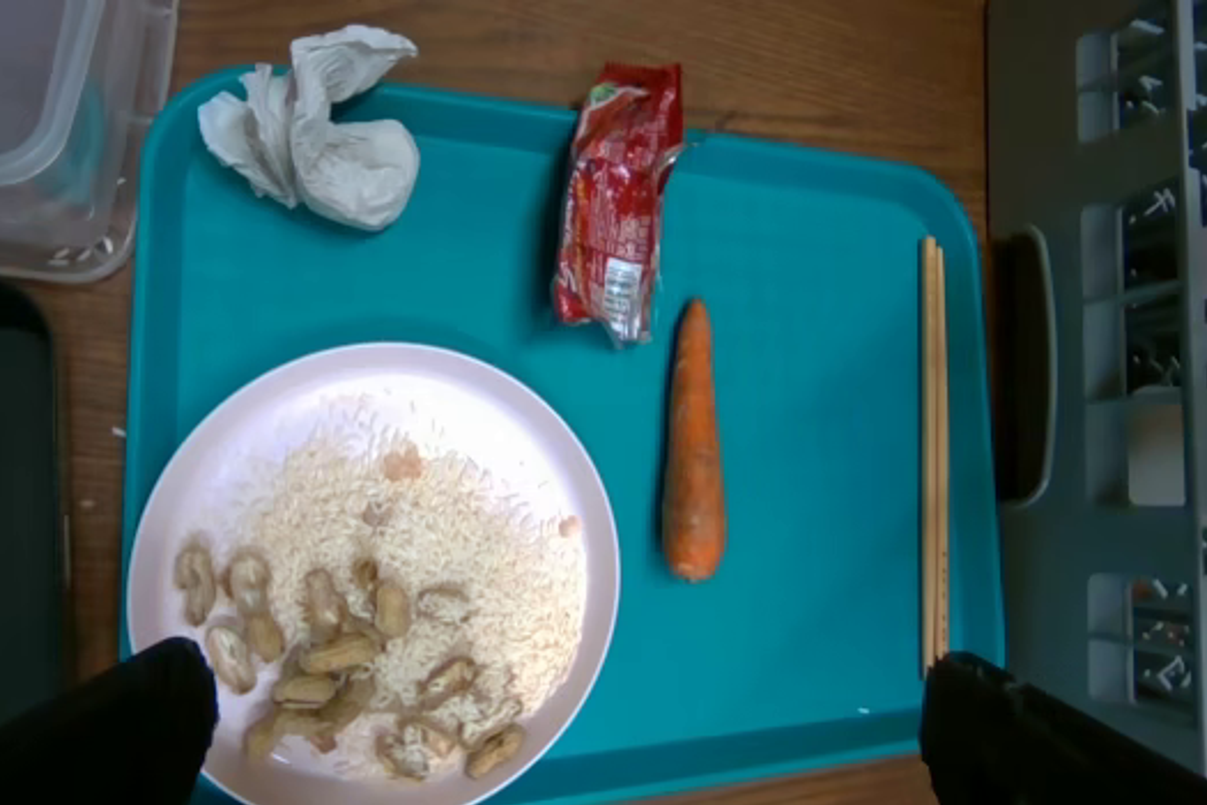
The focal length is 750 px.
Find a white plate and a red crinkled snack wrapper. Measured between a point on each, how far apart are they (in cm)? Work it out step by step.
White plate: pixel (437, 394), depth ~ 31.0 cm
Red crinkled snack wrapper: pixel (631, 125), depth ~ 33.6 cm
Difference in the image plane ~ 14.7 cm
Depth difference = 33.6 - 31.0 = 2.6 cm
Straight-line distance = sqrt(difference in the image plane**2 + depth difference**2) = sqrt(14.7**2 + 2.6**2) = 14.9 cm
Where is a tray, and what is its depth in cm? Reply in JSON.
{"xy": [759, 681], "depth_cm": 36.1}
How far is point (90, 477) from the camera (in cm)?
27.7
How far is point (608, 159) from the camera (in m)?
0.34
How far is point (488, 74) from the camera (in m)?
0.35
